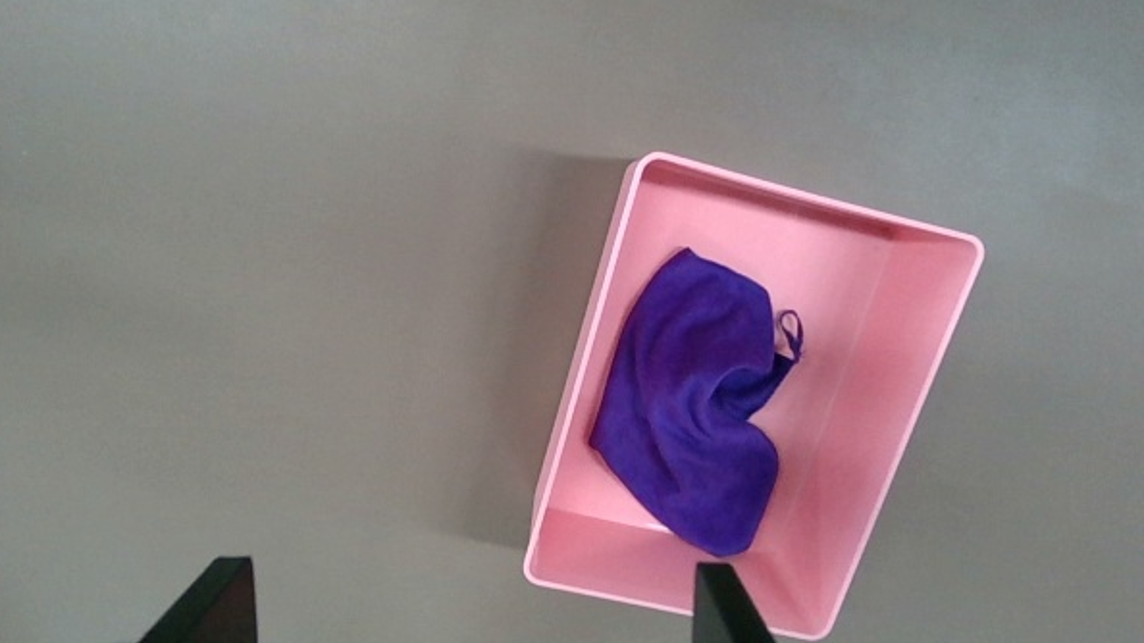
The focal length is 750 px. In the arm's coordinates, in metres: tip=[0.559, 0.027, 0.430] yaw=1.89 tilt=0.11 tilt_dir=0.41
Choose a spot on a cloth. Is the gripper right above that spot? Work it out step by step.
Cloth: pixel (700, 411)
Going straight down, the gripper lands at: (507, 261)
Gap right in the image ≈ 0.147 m
Gap up in the image ≈ -0.112 m
Image right, in the arm's axes = (cos(yaw), sin(yaw)) = (cos(1.89), sin(1.89)) = (-0.314, 0.949)
Image up, in the arm's axes = (-sin(yaw), cos(yaw)) = (-0.949, -0.314)
Move = gap right × image right + gap up × image up = 0.147 × (-0.314, 0.949) + (-0.112) × (-0.949, -0.314) = (0.060, 0.175) m
Goal = tip + move = (0.559, 0.027) + (0.060, 0.175) = (0.619, 0.202) m
Length of the move = √(0.060² + 0.175²) = 0.185 m
Lined up (within 0.02 m)? 0.185 ≥ 0.02, so no
